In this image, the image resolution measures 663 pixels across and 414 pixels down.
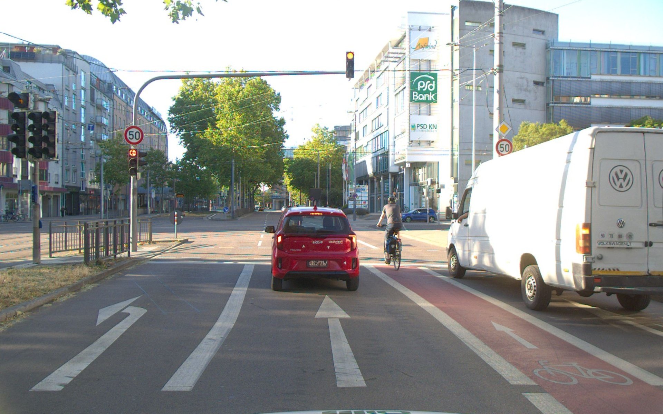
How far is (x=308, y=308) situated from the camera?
27.3ft

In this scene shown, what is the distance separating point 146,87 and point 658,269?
15.3m

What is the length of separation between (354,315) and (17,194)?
224 feet

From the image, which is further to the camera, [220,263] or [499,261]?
[220,263]

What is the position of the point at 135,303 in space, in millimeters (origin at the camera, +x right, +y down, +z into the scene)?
(-3102, 1462, 8574)

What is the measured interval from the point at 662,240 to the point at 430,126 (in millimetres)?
65522

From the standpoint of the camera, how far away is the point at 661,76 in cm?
7258

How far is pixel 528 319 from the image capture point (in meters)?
7.84

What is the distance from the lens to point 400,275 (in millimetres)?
12329

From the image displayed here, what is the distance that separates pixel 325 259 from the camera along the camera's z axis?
986 cm

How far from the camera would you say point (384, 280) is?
11.5m

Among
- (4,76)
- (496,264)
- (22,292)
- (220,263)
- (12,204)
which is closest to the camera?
(22,292)

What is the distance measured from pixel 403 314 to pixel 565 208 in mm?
2707

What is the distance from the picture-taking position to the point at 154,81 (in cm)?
1777

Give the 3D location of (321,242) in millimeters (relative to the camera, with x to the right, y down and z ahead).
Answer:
(-277, 650, 9877)

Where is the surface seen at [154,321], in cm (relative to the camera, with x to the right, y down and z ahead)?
(-235, 145, 719)

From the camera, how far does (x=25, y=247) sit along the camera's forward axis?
20.9 m

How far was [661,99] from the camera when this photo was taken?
7255 cm

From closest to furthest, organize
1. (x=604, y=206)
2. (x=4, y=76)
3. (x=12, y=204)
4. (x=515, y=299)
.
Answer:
1. (x=604, y=206)
2. (x=515, y=299)
3. (x=4, y=76)
4. (x=12, y=204)

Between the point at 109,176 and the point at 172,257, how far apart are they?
187 ft

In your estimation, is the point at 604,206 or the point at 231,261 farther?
the point at 231,261

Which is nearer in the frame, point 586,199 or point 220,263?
point 586,199

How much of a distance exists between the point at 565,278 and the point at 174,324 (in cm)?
538
